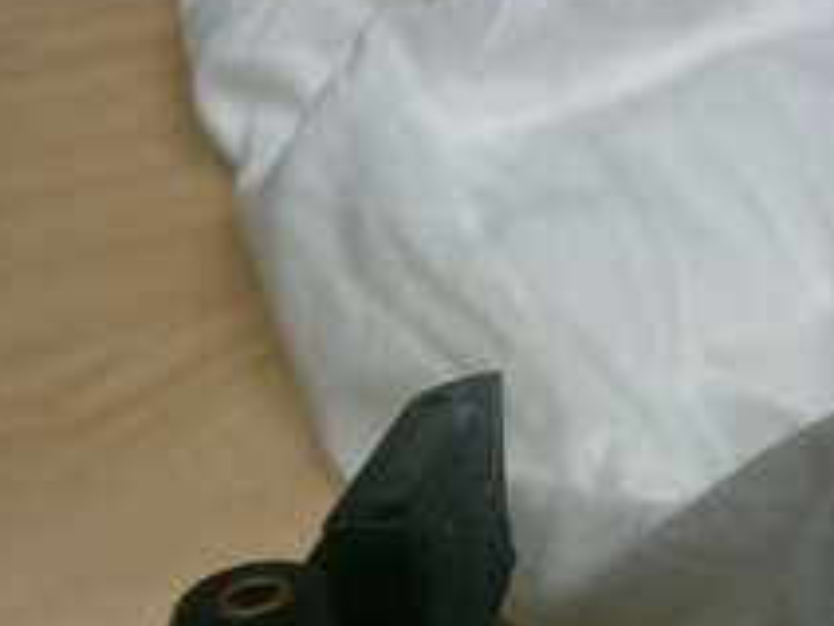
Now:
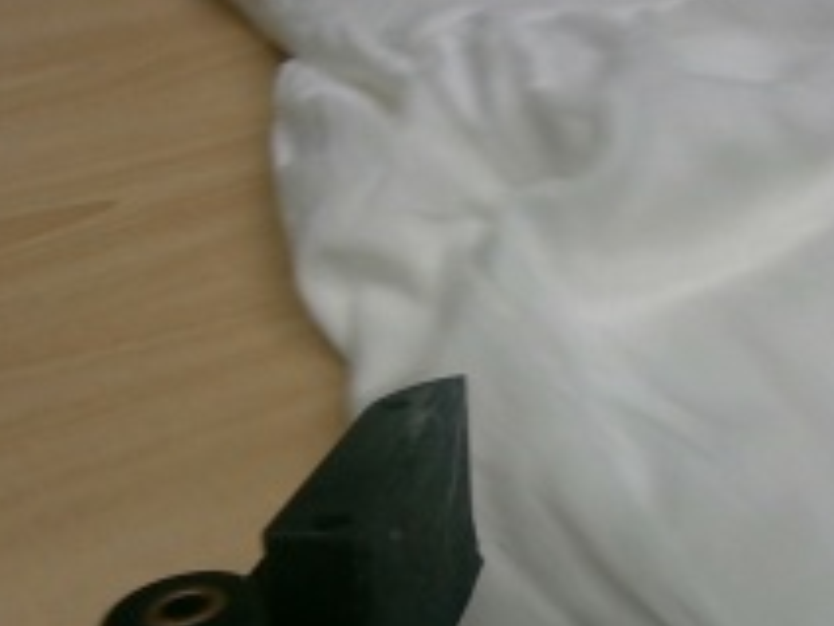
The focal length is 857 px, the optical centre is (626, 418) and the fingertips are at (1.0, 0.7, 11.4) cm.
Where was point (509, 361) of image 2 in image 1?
[381, 163]
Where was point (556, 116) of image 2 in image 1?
out of view
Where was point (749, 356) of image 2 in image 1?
[598, 166]
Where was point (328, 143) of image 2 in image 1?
out of view
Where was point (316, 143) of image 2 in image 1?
out of view
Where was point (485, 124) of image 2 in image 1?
out of view
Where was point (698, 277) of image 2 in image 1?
[558, 101]
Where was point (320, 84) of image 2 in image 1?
out of view
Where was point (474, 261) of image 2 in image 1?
[355, 82]
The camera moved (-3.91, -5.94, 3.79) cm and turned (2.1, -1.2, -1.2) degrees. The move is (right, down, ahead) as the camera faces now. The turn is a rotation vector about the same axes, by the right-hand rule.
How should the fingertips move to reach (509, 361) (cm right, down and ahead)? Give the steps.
In image 1: (381, 163)
Lens distortion: small
Corrected for the turn = (381, 163) rotated by (-2.1, 1.2, 1.2) degrees = (408, 193)
Shift in y = 193 − 361 = -168 px
Pixels from centre = 193 − 418 = -225 px
Depth = (focal length × move down − pixels from centre × move ahead) ÷ shift = (857 × (-5.94) − (-225) × 3.79) ÷ (-168) = (-5090.58 − (-852.75)) ÷ (-168) = -4237.83 ÷ (-168) = 25.2 cm
Right of the camera = (x − centre x) × depth ÷ focal length = (509 − 626) × 25.2 ÷ 857 = -3.4 cm
Down from the camera = (y − centre y) × depth ÷ focal length = (361 − 418) × 25.2 ÷ 857 = -1.7 cm
Offset = (right, down, depth) − fingertips = (-3.4, -1.7, 25.2) − (1.0, 0.7, 11.4) = (-4.4, -2.4, 13.8) cm
If I closed now, would that point be between the fingertips? no
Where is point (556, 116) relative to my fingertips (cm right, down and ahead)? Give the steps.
In image 1: out of view, so can't triangulate
Depth ≈ 31.3 cm
Right of the camera = (x − centre x) × depth ÷ focal length = (556 − 626) × 31.3 ÷ 857 = -2.6 cm
Down from the camera = (y − centre y) × depth ÷ focal length = (116 − 418) × 31.3 ÷ 857 = -11.0 cm
Offset = (right, down, depth) − fingertips = (-2.6, -11.0, 31.3) − (1.0, 0.7, 11.4) = (-3.6, -11.7, 19.9) cm
If I closed now, would that point be between the fingertips? no
